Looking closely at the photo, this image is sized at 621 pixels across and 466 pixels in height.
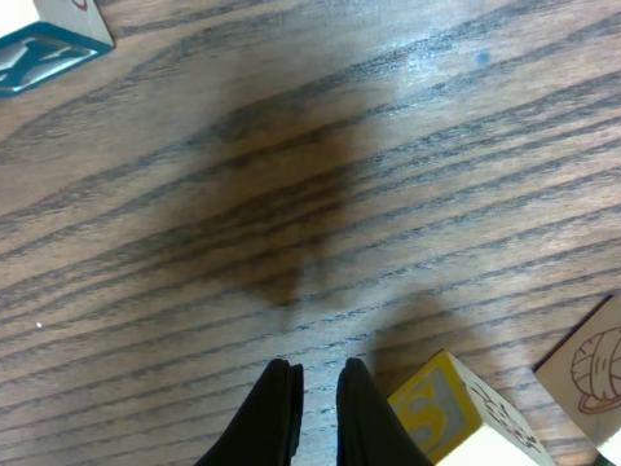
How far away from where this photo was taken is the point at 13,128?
0.336 feet

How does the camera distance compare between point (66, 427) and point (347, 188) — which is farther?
point (66, 427)

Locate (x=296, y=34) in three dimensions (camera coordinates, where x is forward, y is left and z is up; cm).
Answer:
(9.6, 0.3, 4.5)

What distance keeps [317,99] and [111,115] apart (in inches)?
1.97

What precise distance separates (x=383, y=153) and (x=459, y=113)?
2.0 centimetres

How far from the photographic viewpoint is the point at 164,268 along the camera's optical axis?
0.111 m

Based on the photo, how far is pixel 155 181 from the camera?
105 millimetres

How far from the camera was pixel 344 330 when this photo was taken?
115mm

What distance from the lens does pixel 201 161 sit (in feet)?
0.340

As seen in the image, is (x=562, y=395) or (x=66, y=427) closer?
(x=562, y=395)

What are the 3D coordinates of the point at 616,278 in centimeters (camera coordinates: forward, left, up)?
(10.9, -8.0, -1.2)

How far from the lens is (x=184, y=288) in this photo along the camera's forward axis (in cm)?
11.2

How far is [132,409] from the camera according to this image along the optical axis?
0.123 metres

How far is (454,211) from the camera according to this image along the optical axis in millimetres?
106

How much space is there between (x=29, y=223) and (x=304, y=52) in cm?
8.3

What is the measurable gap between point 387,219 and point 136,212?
64 mm

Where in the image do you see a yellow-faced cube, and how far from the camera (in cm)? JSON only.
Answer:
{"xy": [446, 408], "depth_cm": 9.9}

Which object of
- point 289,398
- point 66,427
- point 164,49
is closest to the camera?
point 289,398
